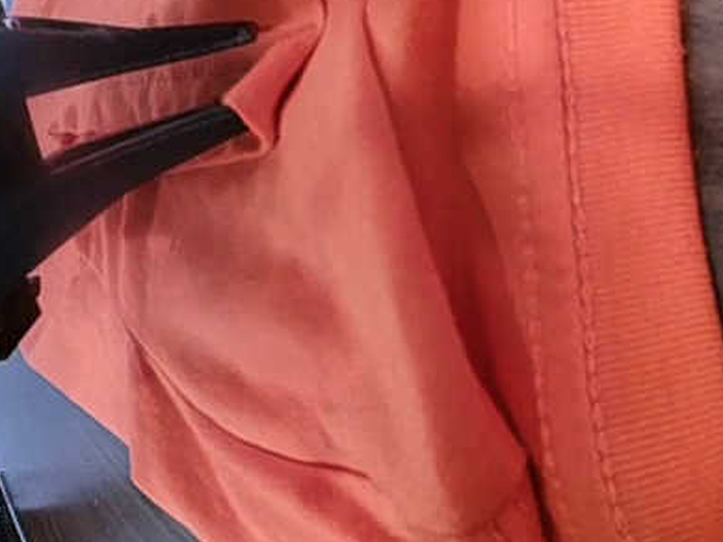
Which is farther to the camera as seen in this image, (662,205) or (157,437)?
(157,437)

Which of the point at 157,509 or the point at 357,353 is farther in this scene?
the point at 157,509

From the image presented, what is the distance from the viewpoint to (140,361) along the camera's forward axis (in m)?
0.172

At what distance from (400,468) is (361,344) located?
0.066ft

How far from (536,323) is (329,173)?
1.67 inches

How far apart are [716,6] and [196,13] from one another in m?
0.118

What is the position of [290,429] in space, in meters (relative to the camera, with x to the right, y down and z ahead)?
(-0.014, 0.032, 0.123)

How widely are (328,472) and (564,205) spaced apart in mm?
68

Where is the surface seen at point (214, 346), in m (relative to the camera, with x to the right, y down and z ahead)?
(-0.034, 0.017, 0.143)

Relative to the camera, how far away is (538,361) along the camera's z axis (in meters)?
0.082

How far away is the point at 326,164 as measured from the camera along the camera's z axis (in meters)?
0.105

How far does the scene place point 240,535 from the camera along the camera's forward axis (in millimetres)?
137

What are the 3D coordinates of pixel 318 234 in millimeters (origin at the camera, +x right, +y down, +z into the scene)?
(-8, -6, 112)

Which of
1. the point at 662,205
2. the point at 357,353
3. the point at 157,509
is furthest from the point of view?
the point at 157,509

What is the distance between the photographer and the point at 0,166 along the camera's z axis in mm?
115

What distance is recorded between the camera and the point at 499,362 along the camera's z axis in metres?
0.087

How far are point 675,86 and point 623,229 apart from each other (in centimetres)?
2.0

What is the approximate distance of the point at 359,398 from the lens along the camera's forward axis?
0.102 m

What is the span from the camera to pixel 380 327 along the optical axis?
0.301ft

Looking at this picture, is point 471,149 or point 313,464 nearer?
point 471,149

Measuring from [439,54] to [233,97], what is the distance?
0.052m

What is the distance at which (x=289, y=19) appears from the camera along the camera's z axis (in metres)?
0.125

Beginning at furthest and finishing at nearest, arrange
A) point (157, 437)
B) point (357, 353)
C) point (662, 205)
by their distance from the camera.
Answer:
point (157, 437), point (357, 353), point (662, 205)
